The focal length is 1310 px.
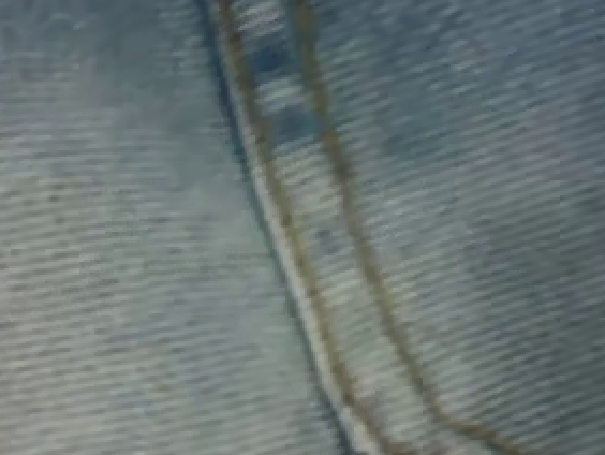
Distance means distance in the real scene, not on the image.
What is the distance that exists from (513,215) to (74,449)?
0.155 ft

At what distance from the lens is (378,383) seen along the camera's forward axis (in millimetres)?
124

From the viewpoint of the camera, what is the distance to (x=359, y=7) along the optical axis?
0.424 ft

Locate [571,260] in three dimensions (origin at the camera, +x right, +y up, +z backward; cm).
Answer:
(2.5, -0.3, -12.4)

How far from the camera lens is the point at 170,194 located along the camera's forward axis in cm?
12.7

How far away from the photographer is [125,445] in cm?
12.3

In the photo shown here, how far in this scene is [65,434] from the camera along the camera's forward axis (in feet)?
0.41

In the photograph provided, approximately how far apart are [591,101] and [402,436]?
3.7cm

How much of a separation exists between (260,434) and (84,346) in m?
0.02

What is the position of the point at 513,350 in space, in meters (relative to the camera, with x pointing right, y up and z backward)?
(0.020, -0.012, -0.124)

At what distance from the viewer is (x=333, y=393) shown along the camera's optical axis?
0.409 ft

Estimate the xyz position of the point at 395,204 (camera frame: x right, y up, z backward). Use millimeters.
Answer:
(9, 2, -126)

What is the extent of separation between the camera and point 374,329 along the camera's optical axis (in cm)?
12.5

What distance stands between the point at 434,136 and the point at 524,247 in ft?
0.04

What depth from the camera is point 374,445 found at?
124 millimetres

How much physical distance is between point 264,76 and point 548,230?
0.102ft

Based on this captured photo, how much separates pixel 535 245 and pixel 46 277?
47mm

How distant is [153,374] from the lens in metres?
0.12
